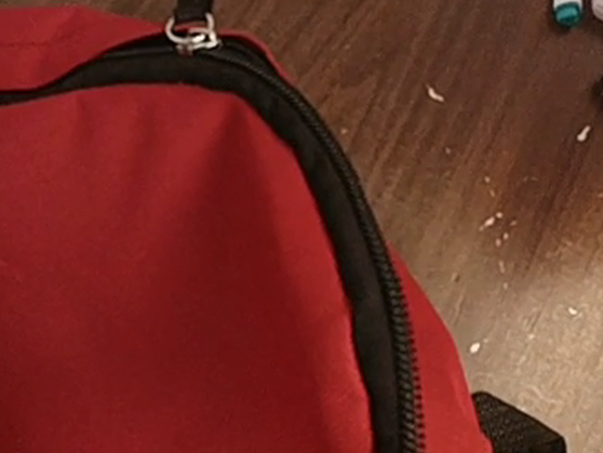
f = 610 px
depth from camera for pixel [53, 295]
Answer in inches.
7
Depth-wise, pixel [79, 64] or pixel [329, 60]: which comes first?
pixel [79, 64]
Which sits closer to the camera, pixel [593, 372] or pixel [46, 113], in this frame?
pixel [46, 113]
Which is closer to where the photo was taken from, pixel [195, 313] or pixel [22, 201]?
pixel [195, 313]
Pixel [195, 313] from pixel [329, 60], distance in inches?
5
